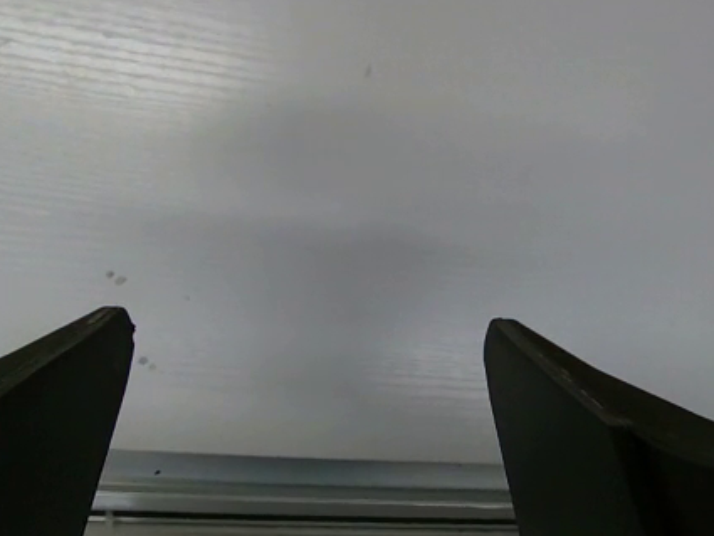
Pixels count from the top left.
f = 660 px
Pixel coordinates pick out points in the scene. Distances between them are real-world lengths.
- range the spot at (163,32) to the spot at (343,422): 195 mm
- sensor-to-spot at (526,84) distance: 300 mm
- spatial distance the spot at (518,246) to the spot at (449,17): 110 mm
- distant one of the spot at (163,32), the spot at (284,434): the spot at (284,434)
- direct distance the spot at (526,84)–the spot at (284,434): 198 mm
